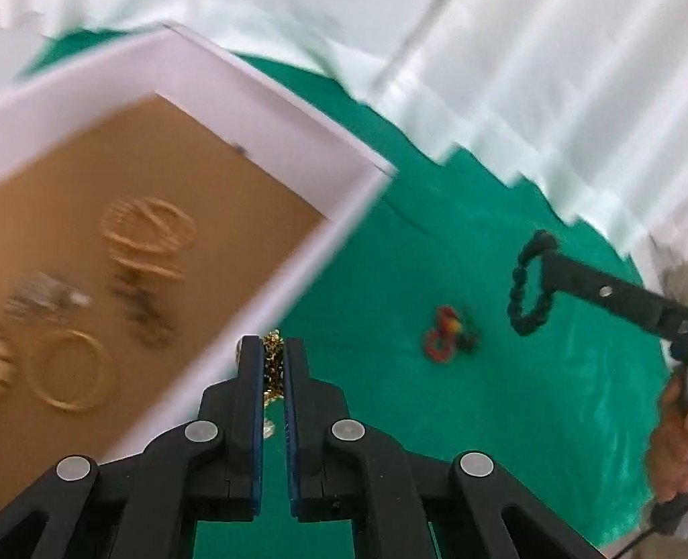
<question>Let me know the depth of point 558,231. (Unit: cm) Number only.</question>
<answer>70.8</answer>
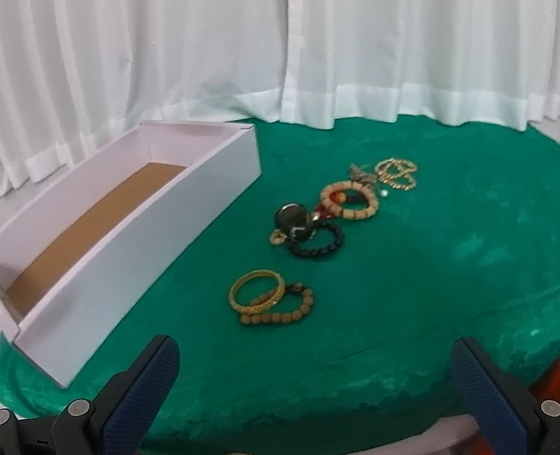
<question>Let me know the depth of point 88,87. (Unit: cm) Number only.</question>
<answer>71.4</answer>
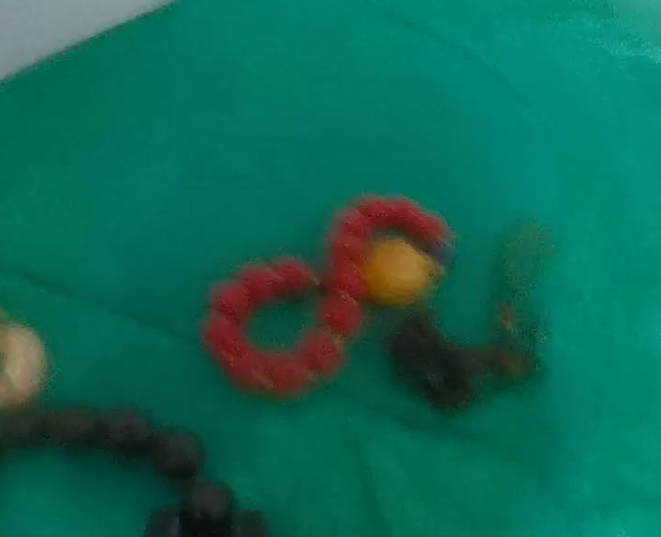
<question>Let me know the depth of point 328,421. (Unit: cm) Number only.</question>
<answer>13.5</answer>
